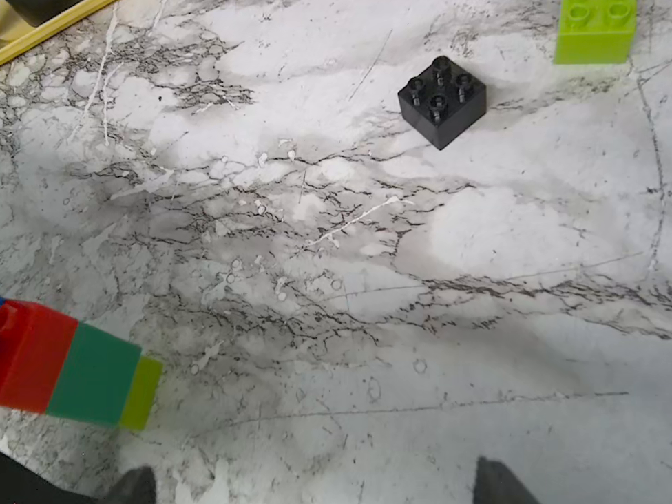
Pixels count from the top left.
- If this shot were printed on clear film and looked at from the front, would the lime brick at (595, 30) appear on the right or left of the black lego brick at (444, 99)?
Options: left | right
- right
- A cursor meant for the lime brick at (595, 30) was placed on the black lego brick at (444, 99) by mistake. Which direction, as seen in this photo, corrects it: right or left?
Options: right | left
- right
